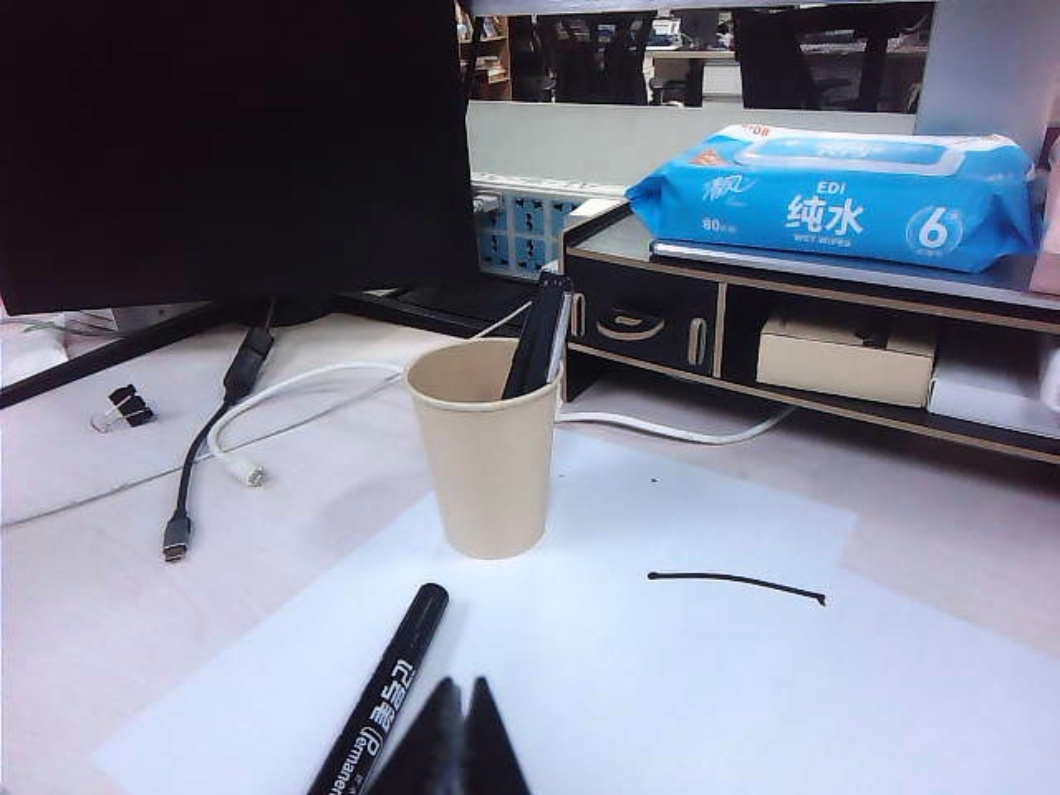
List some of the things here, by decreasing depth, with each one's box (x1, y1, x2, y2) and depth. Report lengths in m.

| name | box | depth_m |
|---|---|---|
| blue power strip | [475, 192, 585, 280] | 0.736 |
| black USB cable | [162, 300, 275, 563] | 0.547 |
| black computer monitor | [0, 0, 477, 313] | 0.533 |
| black binder clip | [91, 384, 154, 434] | 0.507 |
| white charging cable | [207, 361, 404, 487] | 0.445 |
| beige cardboard box | [757, 306, 936, 407] | 0.409 |
| white box | [928, 326, 1060, 439] | 0.398 |
| blue wet wipes pack | [626, 124, 1040, 272] | 0.361 |
| beige paper cup | [406, 340, 560, 558] | 0.342 |
| white paper sheet | [94, 432, 1060, 795] | 0.332 |
| black marker pen | [308, 583, 449, 795] | 0.258 |

